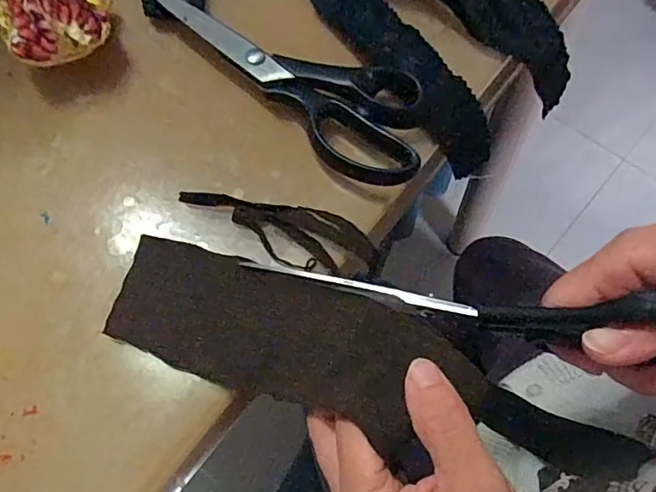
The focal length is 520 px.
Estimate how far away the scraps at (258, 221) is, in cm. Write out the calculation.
Endpoints: (179, 201), (369, 238)
True span ≈ 10.8 cm
Span in the image = √((369 − 179)² + (238 − 201)²) = 194 px
Depth = focal length × true span / span in the image = 520 × 10.8 / 194 = 28.9 cm
